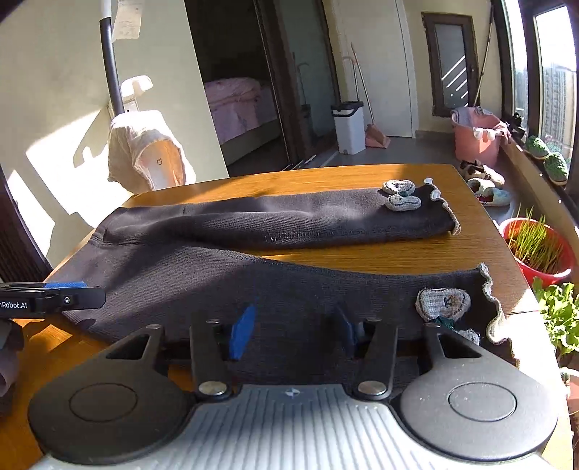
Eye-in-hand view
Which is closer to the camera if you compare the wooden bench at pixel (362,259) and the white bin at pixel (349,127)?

The wooden bench

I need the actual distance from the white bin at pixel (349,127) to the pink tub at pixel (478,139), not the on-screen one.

93cm

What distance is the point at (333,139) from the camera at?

216cm

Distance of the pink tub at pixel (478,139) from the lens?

134cm

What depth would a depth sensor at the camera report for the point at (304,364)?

14cm

